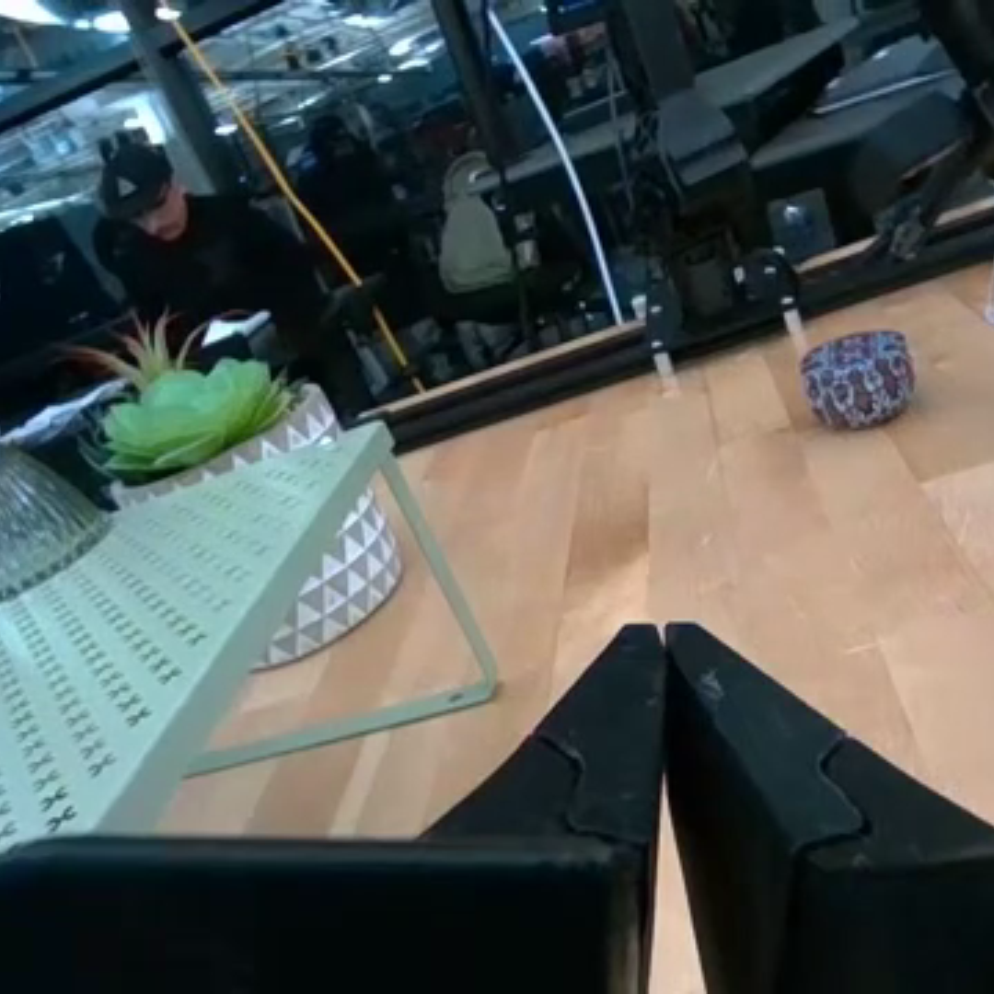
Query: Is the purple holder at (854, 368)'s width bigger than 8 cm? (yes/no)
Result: No
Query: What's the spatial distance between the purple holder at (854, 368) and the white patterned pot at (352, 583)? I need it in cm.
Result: 31.8 cm
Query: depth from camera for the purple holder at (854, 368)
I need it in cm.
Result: 51.0 cm
